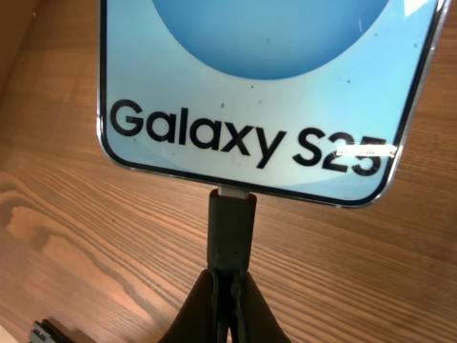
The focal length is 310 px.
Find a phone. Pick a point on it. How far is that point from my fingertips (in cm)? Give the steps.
Where the fingertips would meet: at (225, 284), depth ≈ 9.5 cm
Phone: at (260, 90), depth ≈ 7.1 cm
Forward = object depth − fingertip depth = 7.1 − 9.5 = -2.4 cm
Right of the fingertips ≈ 0.8 cm
Down from the fingertips ≈ -5.3 cm
Total distance = √(forward² + right² + down²) = √((-2.4)² + 0.8² + (-5.3)²) = 5.9 cm
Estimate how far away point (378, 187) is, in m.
0.073
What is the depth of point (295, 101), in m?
0.071
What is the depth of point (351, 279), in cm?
30.5
